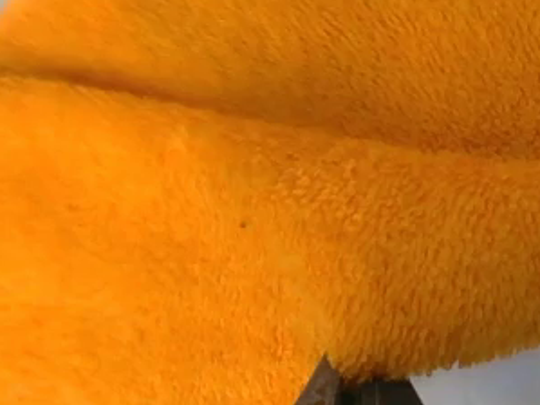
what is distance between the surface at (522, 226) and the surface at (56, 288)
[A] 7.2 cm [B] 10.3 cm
[B] 10.3 cm
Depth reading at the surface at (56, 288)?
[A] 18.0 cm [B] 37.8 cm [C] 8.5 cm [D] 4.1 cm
[A] 18.0 cm
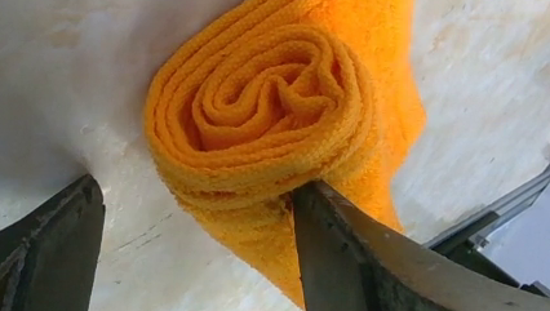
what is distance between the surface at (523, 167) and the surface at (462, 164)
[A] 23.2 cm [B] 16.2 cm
[A] 23.2 cm
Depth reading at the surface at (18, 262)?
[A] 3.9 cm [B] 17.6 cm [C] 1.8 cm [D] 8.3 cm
[D] 8.3 cm
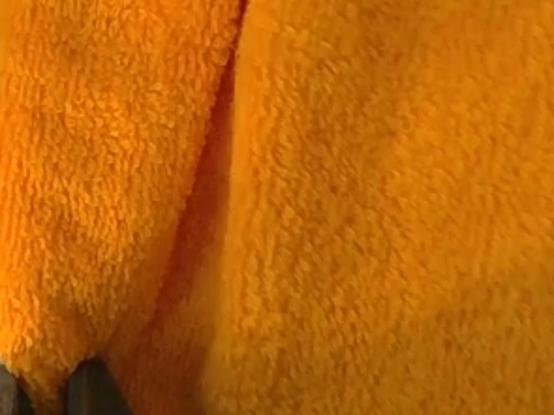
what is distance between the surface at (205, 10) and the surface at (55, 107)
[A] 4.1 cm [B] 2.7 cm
[B] 2.7 cm
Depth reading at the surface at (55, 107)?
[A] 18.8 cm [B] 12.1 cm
[B] 12.1 cm
